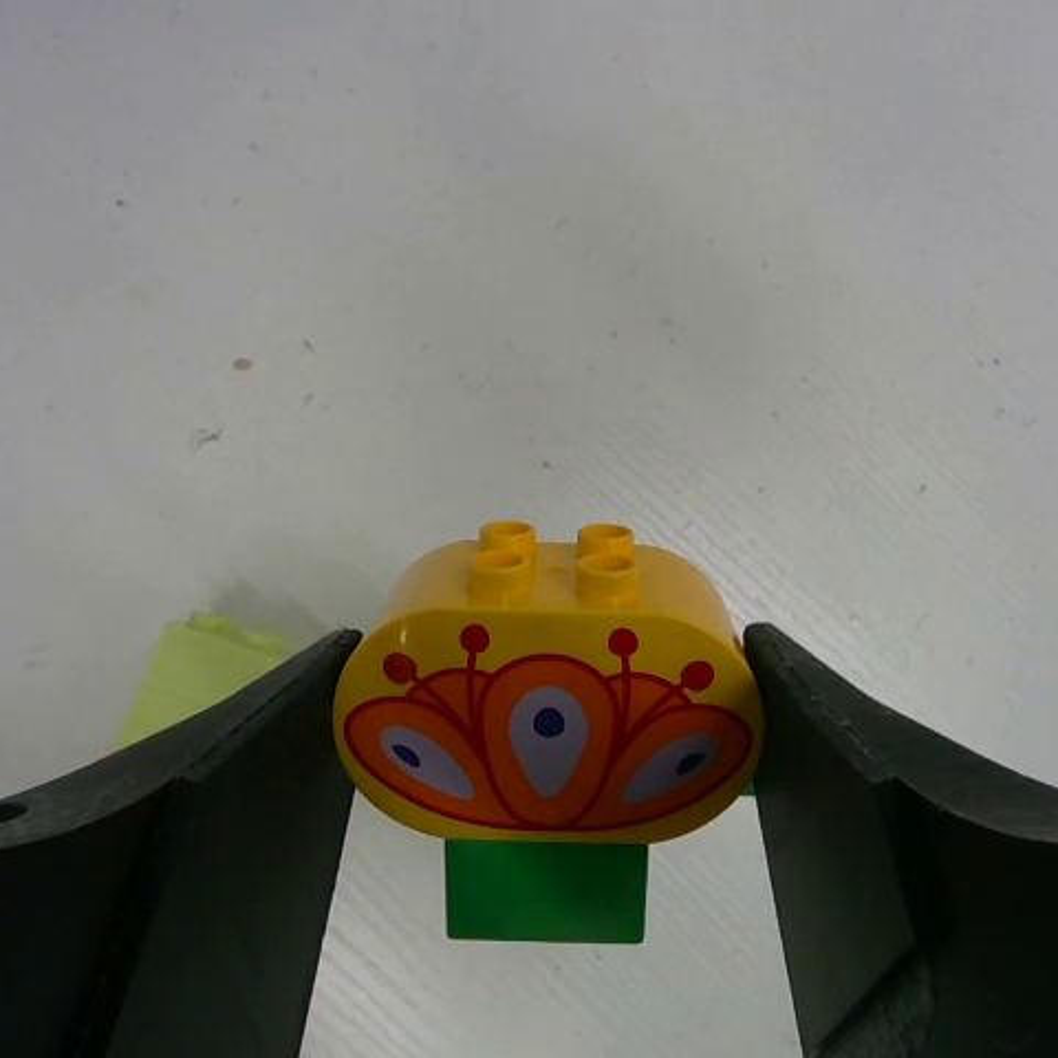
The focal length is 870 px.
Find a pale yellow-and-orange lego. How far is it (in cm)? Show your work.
Pixel: (541, 693)
Edges: (343, 678), (755, 687)
Size in pixels = √((755 - 343)² + (687 - 678)²) = 412 px
True size ≈ 5.9 cm
Depth = focal length × true size / size in pixels = 870 × 5.9 / 412 = 12.5 cm
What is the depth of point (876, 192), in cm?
32.7
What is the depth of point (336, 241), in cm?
29.9
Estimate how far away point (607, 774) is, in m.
0.126
